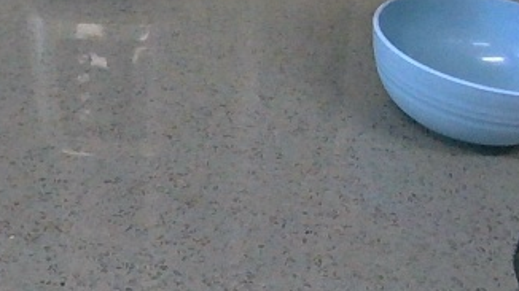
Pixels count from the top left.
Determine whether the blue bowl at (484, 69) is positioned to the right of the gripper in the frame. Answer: Yes
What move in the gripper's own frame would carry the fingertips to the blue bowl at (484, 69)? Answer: Right: 19.4 cm, then down: 12.3 cm, then forward: 30.6 cm
